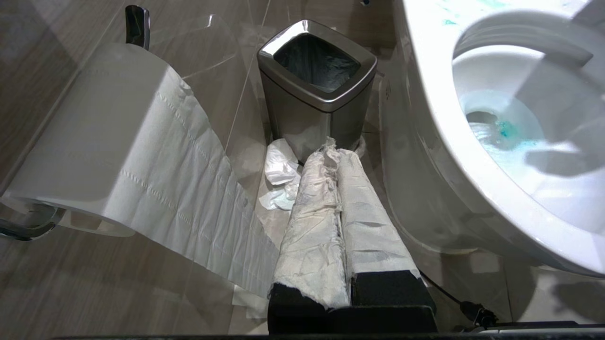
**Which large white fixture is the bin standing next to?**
The bin is standing next to a toilet.

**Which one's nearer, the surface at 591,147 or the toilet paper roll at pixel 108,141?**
the toilet paper roll at pixel 108,141

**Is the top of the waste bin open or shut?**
Open

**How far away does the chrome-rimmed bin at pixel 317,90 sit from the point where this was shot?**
592 mm

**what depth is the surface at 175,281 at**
409 mm

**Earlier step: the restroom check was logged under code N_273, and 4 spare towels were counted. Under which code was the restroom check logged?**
The restroom check was logged under code N_273.

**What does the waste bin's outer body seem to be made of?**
It seems to be made of shiny metal.

